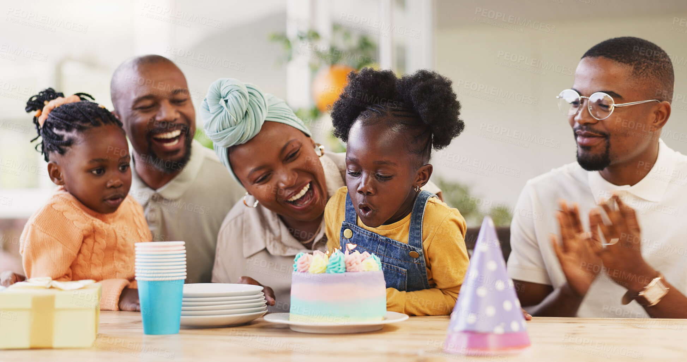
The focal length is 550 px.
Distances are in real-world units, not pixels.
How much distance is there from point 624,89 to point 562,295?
82 centimetres

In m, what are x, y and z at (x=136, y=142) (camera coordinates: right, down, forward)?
(-0.88, -0.16, 2.34)

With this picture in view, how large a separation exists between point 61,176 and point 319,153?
35.3 inches

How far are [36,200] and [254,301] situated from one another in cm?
405

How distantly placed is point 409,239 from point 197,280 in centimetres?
114

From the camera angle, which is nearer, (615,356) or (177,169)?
(615,356)

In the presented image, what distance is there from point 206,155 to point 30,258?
1007mm

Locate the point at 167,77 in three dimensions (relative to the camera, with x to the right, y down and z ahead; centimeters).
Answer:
(-75, -44, 233)

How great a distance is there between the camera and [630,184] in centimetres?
223

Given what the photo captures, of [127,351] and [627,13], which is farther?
[627,13]

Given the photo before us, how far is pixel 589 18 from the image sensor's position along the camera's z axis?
16.1 ft

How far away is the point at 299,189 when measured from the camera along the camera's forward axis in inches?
75.8

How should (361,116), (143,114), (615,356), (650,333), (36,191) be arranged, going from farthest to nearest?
(36,191) → (143,114) → (361,116) → (650,333) → (615,356)

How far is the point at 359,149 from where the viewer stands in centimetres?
154

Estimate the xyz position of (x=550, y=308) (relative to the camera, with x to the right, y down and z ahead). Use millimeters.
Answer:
(799, 491, 2117)

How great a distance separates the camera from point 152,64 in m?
2.34

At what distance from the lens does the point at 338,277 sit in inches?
48.1

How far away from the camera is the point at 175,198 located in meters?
2.38

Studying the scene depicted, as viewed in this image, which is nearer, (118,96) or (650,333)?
(650,333)

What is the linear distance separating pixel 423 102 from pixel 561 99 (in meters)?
1.01

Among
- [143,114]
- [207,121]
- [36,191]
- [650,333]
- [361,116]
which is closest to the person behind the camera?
[650,333]

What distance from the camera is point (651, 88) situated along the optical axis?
6.93 ft

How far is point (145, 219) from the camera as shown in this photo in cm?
221
